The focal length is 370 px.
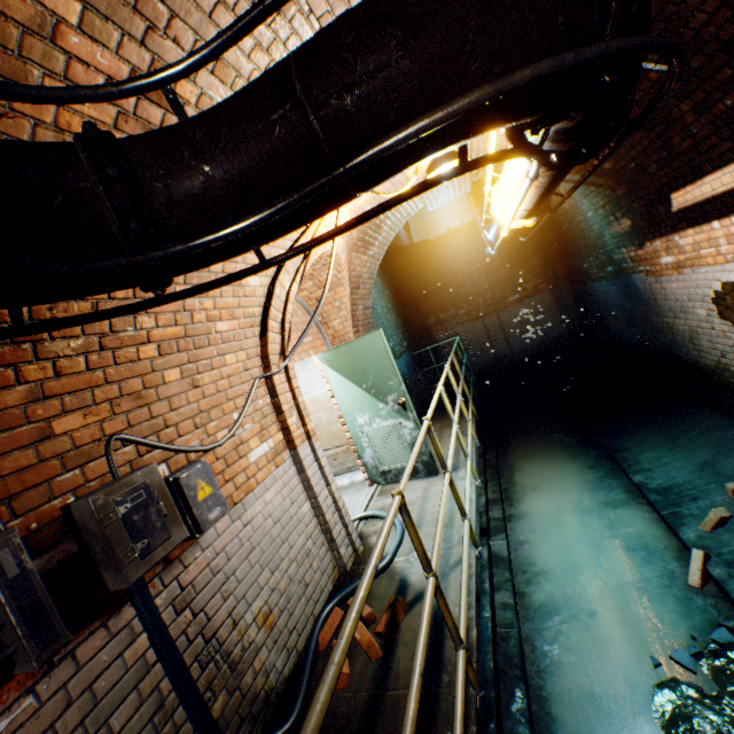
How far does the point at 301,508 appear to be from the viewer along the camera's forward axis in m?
3.47

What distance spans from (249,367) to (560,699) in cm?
359

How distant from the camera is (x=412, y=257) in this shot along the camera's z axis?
36.8 feet

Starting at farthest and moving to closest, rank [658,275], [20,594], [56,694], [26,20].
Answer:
[658,275] → [56,694] → [20,594] → [26,20]

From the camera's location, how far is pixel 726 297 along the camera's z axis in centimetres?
394

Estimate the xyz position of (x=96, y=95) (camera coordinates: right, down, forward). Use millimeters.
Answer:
(-799, -803, 1086)

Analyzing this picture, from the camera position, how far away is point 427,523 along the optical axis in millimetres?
3930

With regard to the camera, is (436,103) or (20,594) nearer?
(436,103)

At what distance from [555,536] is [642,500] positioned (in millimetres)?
1135

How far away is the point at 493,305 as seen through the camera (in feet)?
34.7

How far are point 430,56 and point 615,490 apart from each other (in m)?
5.47

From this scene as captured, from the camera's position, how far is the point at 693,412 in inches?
200

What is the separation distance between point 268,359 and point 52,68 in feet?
7.66

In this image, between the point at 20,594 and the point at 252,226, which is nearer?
the point at 252,226

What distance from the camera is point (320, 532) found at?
3.63m

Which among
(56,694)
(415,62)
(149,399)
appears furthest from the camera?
(149,399)

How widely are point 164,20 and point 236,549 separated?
9.89ft

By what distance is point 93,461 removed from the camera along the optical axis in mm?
1924

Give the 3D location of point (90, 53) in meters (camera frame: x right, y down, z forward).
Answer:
(-1.11, -1.26, 1.48)

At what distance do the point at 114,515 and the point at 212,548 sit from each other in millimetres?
892

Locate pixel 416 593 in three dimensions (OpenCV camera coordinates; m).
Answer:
(0.41, 1.85, 3.00)

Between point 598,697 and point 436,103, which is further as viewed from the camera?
point 598,697

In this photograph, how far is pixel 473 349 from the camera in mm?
11242
